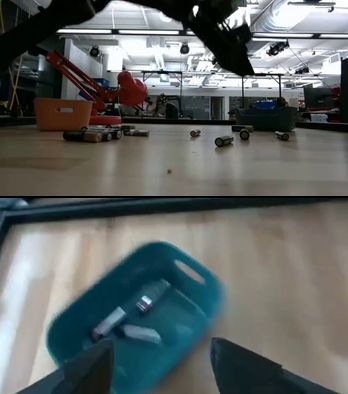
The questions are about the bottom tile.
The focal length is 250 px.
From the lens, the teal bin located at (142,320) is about 26.6 centimetres away.
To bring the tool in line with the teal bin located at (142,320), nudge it left.
